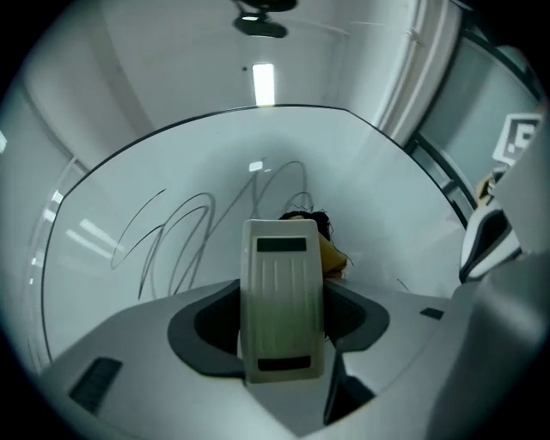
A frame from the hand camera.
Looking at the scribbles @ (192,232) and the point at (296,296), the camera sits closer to the point at (296,296).
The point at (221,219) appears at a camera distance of five inches.
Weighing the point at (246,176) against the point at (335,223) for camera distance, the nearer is the point at (335,223).
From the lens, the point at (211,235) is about five inches away.
